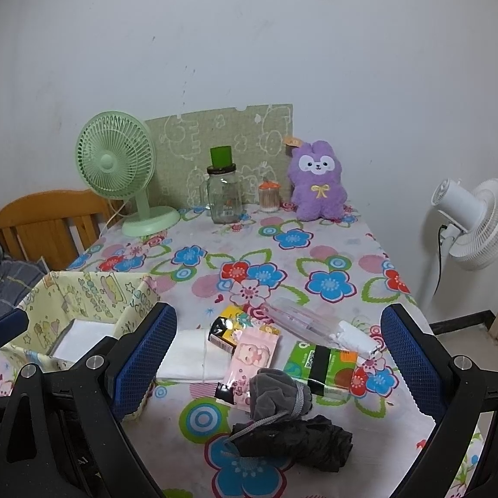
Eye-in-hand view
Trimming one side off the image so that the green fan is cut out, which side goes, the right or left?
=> left
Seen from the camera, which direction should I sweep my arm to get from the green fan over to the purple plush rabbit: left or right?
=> right
